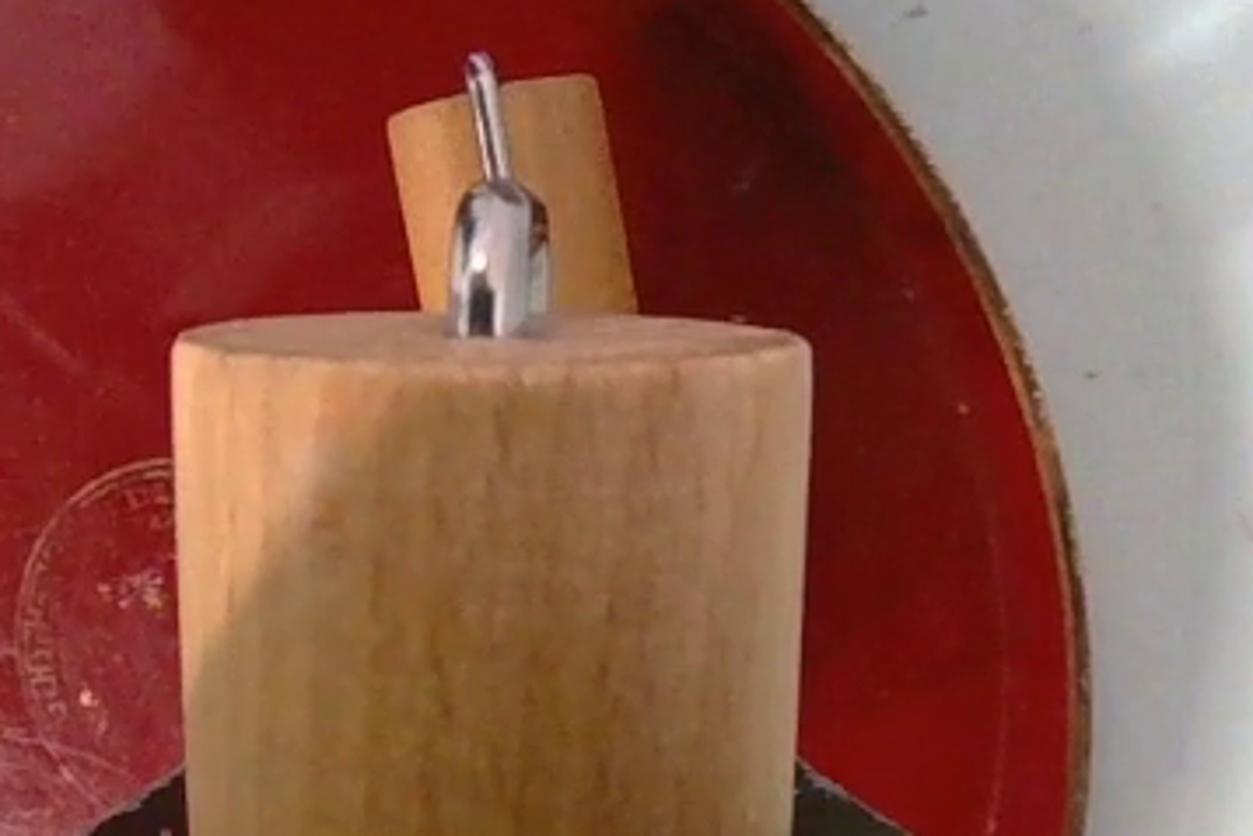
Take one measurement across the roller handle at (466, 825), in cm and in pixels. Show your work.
Physical size ≈ 3.4 cm
Edge pixels: (190, 825), (789, 825)
Size in pixels = 789 − 190 = 599 px
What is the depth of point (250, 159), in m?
0.259
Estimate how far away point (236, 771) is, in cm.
8.2
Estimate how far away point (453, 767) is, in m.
0.077
